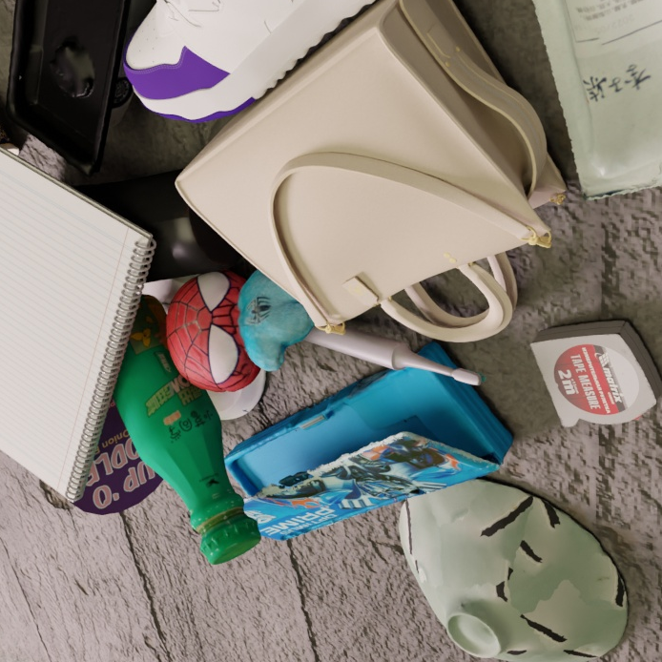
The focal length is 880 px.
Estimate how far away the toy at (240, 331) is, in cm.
62.2
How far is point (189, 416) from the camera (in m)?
0.631
